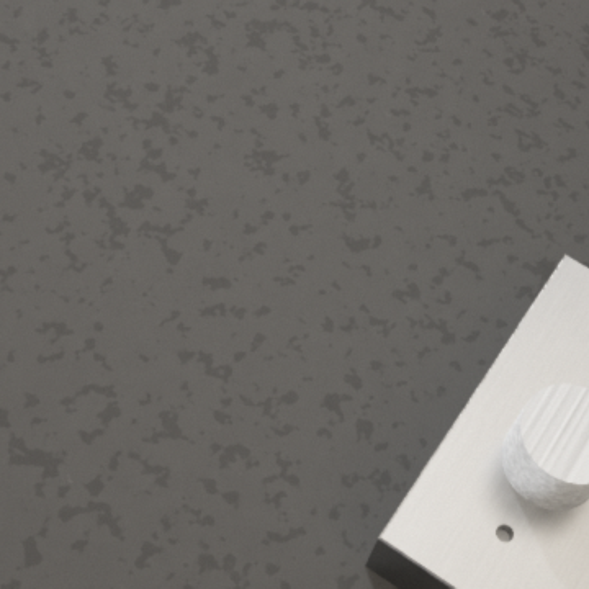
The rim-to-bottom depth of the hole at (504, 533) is 4 mm.
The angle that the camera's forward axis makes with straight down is 32°.
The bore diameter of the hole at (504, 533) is 4 mm.
